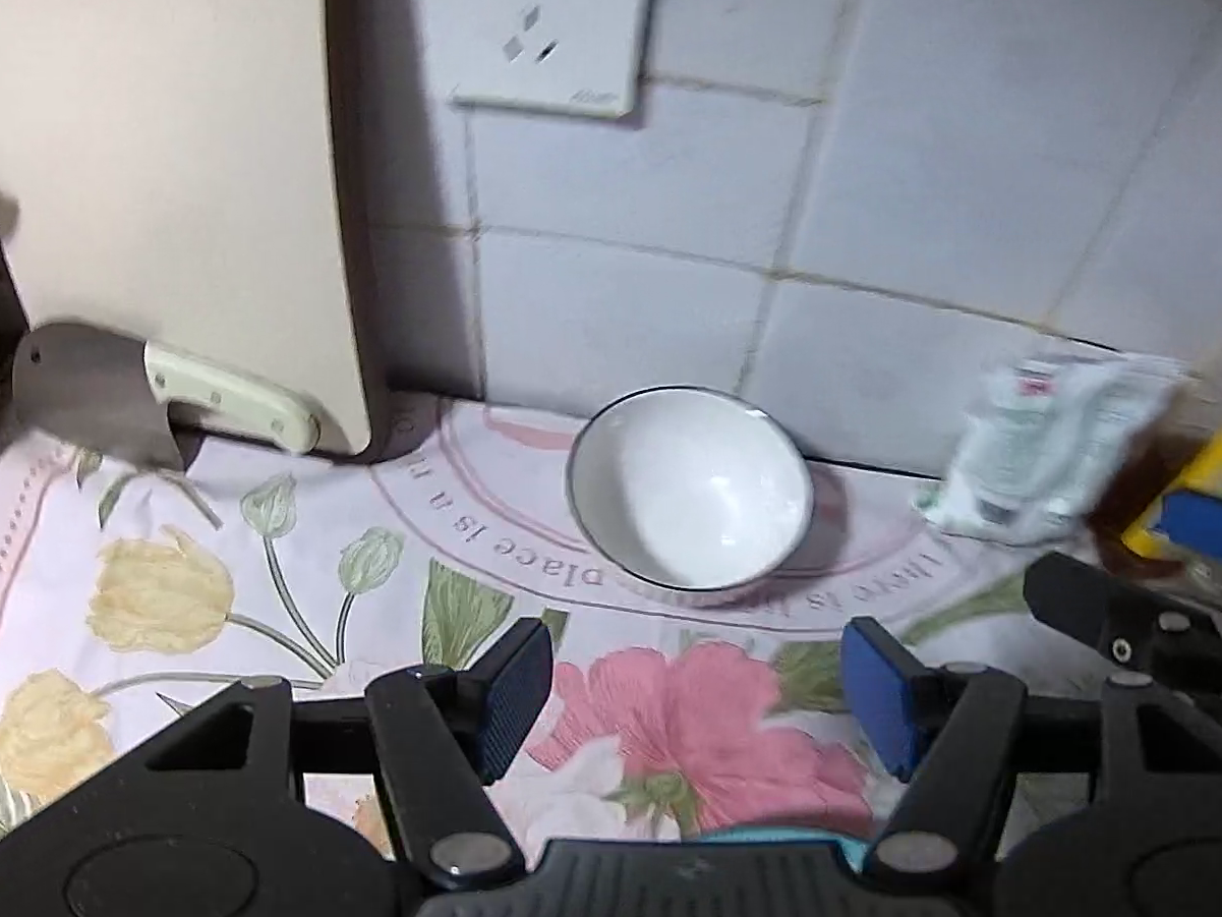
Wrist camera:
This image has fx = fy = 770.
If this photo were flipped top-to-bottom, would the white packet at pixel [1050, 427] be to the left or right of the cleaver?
right

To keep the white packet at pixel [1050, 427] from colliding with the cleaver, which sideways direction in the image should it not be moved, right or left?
left

